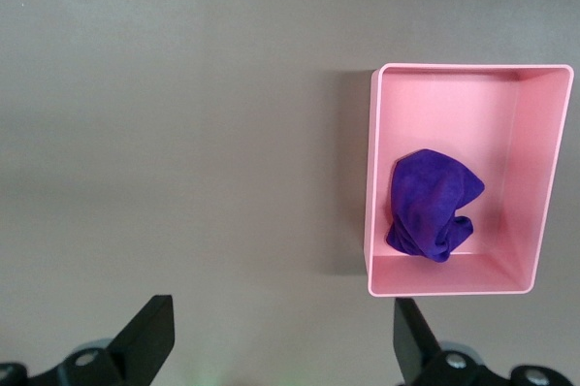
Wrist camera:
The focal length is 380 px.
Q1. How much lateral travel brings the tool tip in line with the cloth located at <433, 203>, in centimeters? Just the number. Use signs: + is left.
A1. -18.8

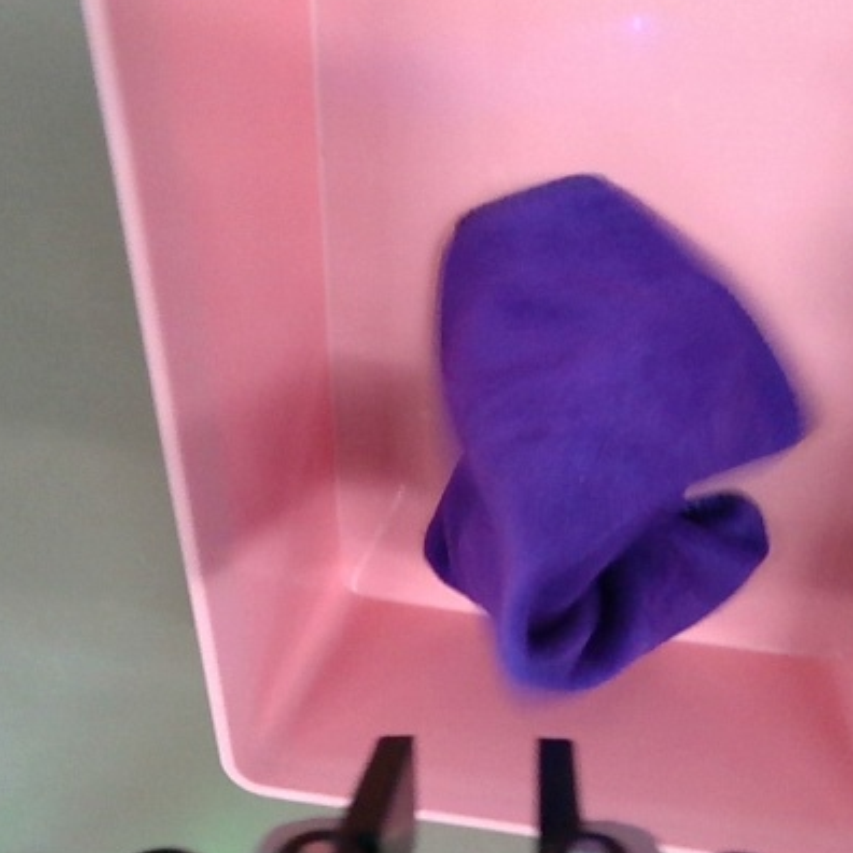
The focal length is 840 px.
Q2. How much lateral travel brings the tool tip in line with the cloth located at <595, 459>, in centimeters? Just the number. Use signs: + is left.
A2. -3.0

